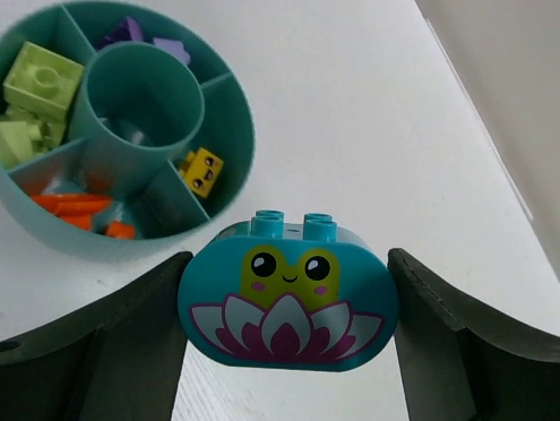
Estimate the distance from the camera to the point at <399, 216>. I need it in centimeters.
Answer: Somewhere near 47.5 centimeters.
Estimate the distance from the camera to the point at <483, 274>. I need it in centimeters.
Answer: Somewhere near 52.1 centimeters.
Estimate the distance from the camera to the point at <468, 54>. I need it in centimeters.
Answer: Somewhere near 60.8 centimeters.
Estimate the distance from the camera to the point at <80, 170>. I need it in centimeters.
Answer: Somewhere near 26.8 centimeters.
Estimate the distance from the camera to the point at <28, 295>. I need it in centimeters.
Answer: Somewhere near 29.0 centimeters.
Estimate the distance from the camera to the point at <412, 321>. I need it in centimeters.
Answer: Somewhere near 11.3 centimeters.
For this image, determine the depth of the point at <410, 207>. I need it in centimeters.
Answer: The depth is 48.6 centimeters.
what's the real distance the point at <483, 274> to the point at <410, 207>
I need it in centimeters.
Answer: roughly 13.3 centimeters
